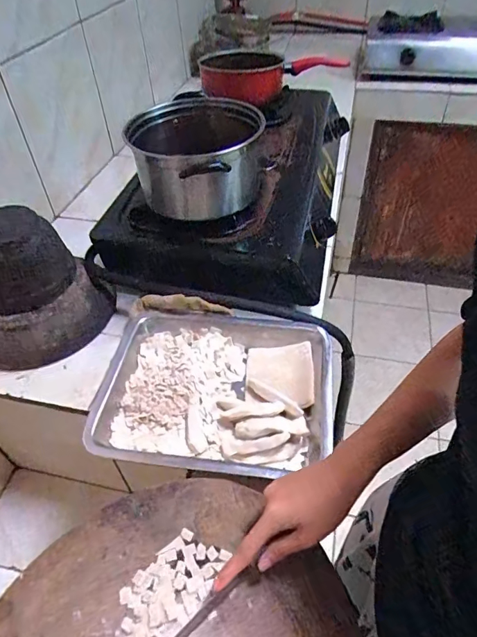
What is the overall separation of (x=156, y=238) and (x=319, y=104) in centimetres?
64.2

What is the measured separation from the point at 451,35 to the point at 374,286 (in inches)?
38.73

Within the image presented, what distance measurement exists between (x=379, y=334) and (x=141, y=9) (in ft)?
4.743

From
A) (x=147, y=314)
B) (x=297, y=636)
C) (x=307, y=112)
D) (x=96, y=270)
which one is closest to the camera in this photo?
(x=297, y=636)

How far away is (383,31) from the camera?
159.9 centimetres

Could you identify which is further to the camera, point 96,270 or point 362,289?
point 362,289

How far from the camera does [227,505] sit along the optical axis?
18.11 inches

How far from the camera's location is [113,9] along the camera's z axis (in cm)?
119.3

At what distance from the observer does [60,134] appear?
1.153m

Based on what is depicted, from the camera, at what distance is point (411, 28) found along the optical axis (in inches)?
62.98

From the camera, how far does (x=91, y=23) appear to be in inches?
41.85

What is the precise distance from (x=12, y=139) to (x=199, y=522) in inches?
30.40

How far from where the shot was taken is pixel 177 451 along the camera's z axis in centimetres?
55.9

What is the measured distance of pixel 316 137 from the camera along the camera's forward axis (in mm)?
1000

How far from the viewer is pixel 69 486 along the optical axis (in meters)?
0.835

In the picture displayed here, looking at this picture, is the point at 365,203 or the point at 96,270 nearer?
the point at 96,270

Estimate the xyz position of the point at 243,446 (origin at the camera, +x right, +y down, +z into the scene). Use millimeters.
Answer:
(6, 157, 535)

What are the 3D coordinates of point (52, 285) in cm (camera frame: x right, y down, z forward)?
(-28.6, -5.1, 67.0)

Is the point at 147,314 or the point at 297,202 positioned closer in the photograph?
the point at 147,314

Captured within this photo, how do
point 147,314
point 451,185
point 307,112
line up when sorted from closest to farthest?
point 147,314, point 307,112, point 451,185

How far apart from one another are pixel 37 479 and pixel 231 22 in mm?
1702

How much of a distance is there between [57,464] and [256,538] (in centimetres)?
54.4

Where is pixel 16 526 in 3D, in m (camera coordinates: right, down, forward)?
(-0.400, 0.374, 0.786)
